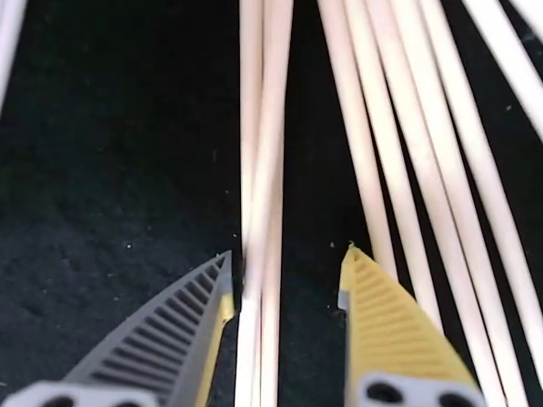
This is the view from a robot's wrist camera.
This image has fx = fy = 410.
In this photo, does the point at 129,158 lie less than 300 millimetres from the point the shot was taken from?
yes
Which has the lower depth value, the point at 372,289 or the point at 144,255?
the point at 372,289
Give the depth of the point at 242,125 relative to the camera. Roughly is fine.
around 116 millimetres
